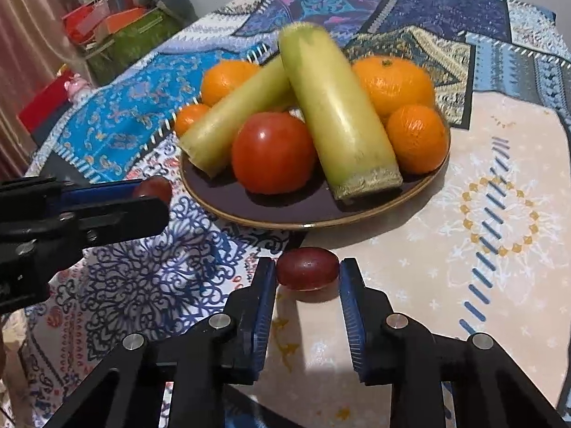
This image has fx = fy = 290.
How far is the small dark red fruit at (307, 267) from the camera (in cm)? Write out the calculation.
True size ~ 1.9 cm
Opposite edges: (307, 247), (307, 290)
Size in pixels = 290 - 247 = 43 px
Depth = focal length * true size / size in pixels = 290 * 1.9 / 43 = 12.8 cm
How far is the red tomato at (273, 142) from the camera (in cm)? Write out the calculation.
True size ~ 4.4 cm
Opposite edges: (273, 112), (273, 194)
Size in pixels = 194 - 112 = 82 px
Depth = focal length * true size / size in pixels = 290 * 4.4 / 82 = 15.6 cm
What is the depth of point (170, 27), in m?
1.24
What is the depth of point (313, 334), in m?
0.12
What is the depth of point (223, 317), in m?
0.08
